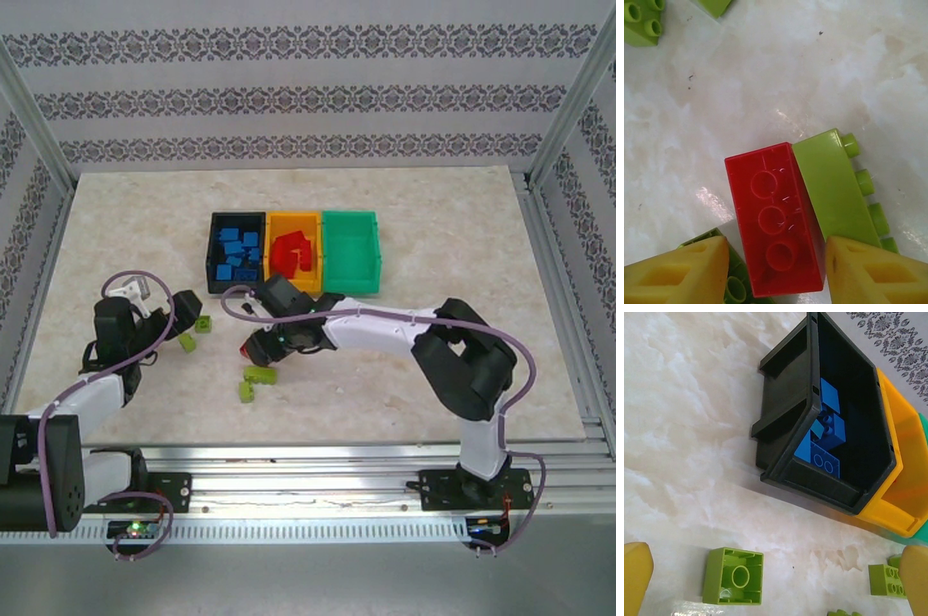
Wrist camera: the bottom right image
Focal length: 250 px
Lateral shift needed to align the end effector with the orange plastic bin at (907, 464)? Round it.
18 cm to the right
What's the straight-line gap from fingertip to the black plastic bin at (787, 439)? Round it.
Roughly 10 cm
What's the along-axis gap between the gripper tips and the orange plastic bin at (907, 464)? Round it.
Roughly 24 cm
